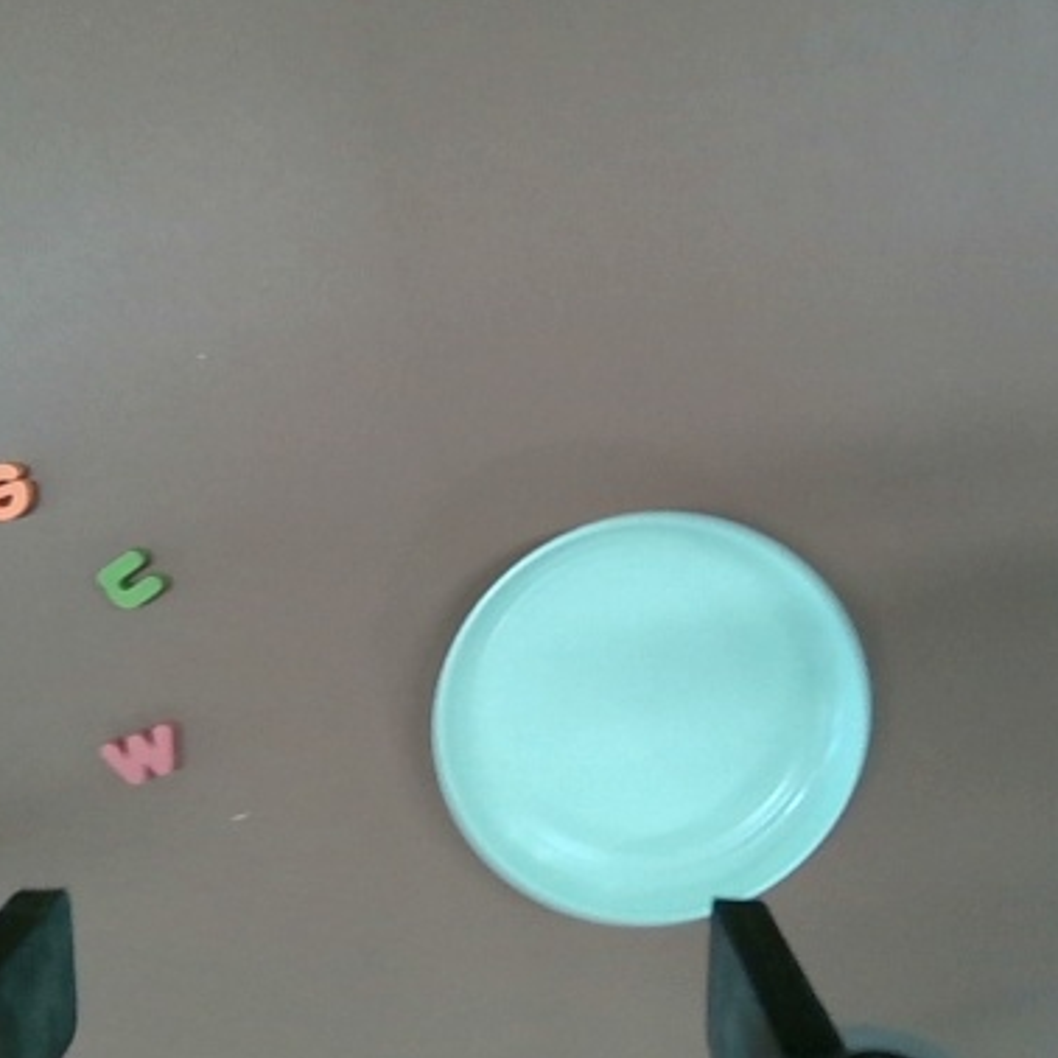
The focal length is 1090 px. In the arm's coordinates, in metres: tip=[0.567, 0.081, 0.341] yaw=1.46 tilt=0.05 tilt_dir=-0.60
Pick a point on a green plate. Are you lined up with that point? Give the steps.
Green plate: at (653, 717)
Spot straight below the gripper: (459, 536)
Gap right in the picture ≈ 0.090 m
Gap up in the picture ≈ -0.089 m
Picture right, in the arm's axes = (cos(yaw), sin(yaw)) = (cos(1.46), sin(1.46)) = (0.111, 0.994)
Picture up, in the arm's axes = (-sin(yaw), cos(yaw)) = (-0.994, 0.111)
Move = gap right · picture right + gap up · picture up = 0.090 · (0.111, 0.994) + (-0.089) · (-0.994, 0.111) = (0.098, 0.080) m
Goal = tip + move = (0.567, 0.081) + (0.098, 0.080) = (0.665, 0.161) m
Distance to move = √(0.098² + 0.080²) = 0.127 m
Lined up (within 0.02 m)? 0.127 ≥ 0.02, so no
